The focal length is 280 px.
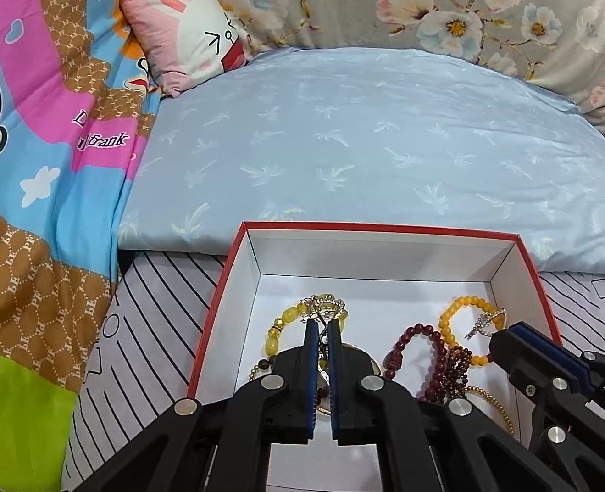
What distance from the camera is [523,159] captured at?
1.069ft

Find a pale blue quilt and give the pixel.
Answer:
(368, 148)

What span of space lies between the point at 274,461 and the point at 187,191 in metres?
0.273

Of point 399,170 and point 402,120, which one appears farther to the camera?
point 402,120

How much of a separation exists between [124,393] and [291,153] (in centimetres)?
31.0

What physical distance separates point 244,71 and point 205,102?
24.2 cm

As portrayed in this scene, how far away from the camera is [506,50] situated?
589 millimetres

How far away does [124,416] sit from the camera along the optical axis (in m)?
0.166

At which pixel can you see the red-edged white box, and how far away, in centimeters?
(538, 286), 15.3 centimeters

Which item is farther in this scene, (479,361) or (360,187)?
(360,187)

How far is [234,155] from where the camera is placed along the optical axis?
0.336 m

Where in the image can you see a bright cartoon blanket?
[37, 194]

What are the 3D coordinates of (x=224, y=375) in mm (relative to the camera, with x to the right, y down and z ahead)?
(-54, 87, 171)

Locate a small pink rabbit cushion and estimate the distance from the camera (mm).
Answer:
(189, 34), 519 mm

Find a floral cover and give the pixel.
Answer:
(483,6)

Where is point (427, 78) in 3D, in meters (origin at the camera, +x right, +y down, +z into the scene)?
(0.312, -0.435, 0.580)

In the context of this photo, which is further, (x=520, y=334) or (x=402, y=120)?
(x=402, y=120)

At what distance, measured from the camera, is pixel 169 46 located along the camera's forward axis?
50.4cm

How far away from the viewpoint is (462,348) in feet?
0.586

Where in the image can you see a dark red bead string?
(419,360)

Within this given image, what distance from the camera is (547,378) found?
0.071m

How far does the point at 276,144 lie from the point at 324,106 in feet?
0.502

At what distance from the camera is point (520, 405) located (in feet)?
0.470
